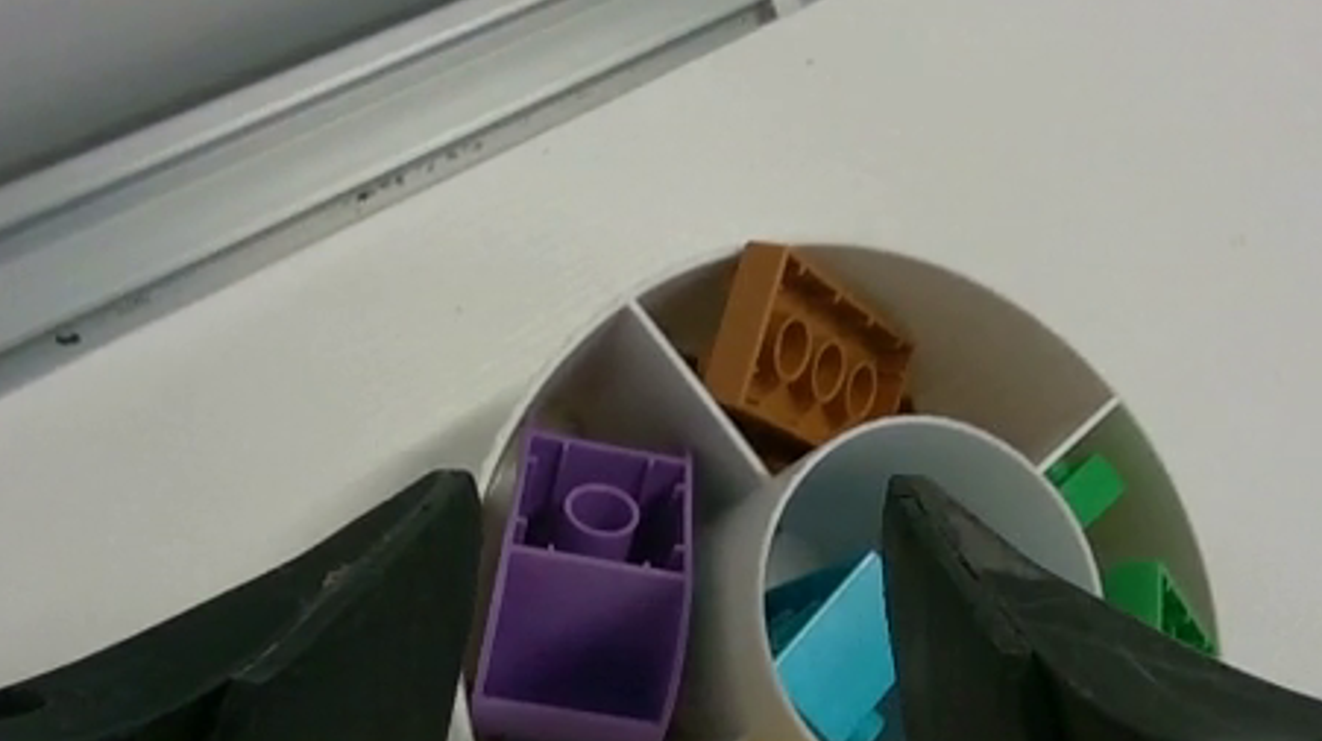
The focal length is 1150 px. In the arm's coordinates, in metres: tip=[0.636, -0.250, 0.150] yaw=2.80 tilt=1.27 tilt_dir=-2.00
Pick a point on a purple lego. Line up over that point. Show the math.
Purple lego: pixel (584, 634)
Going straight down, the gripper lands at: (616, 560)
Offset right in the image ≈ -0.004 m
Offset up in the image ≈ -0.011 m
Image right, in the arm's axes = (cos(yaw), sin(yaw)) = (cos(2.80), sin(2.80)) = (-0.942, 0.335)
Image up, in the arm's axes = (-sin(yaw), cos(yaw)) = (-0.335, -0.942)
Move = offset right * image right + offset up * image up = -0.004 * (-0.942, 0.335) + (-0.011) * (-0.335, -0.942) = (0.007, 0.009) m
Target = tip + move = (0.636, -0.250) + (0.007, 0.009) = (0.643, -0.241) m
Distance to move = sqrt(0.007^2 + 0.009^2) = 0.011 m
Lined up before the move (within 0.02 m)? 0.011 < 0.02, so yes
